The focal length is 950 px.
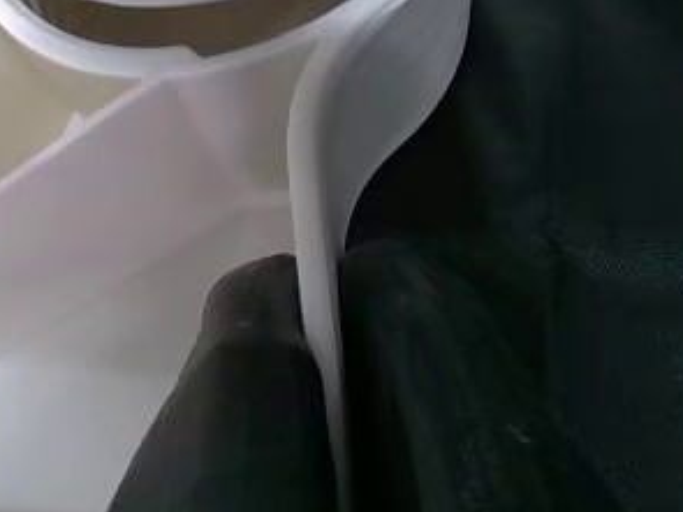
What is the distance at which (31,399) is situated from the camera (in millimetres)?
131

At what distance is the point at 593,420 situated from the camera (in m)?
0.118

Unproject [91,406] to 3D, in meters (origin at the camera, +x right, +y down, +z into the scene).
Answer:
(-0.035, 0.021, 0.128)

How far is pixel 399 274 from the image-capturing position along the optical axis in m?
0.079

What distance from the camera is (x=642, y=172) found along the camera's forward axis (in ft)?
0.411

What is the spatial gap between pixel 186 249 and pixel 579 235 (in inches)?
2.10

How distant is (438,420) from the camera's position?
0.065 meters

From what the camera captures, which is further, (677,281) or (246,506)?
(677,281)

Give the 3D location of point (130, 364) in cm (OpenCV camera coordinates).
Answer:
(-3.0, 1.5, 12.8)

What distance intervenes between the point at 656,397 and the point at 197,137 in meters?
0.064

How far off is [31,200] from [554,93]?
71mm

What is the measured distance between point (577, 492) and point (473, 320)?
0.016 m

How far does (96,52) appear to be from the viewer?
101 mm

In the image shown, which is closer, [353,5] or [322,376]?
[322,376]

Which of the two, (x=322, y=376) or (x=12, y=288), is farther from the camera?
(x=12, y=288)

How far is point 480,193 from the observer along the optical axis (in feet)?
0.418

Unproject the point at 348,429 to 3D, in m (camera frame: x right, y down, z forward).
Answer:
(0.000, 0.014, 0.074)

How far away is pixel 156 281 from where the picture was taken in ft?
0.429

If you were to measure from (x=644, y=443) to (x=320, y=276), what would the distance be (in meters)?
0.057

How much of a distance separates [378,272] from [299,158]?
0.016 m

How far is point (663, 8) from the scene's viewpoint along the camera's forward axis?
0.132 metres
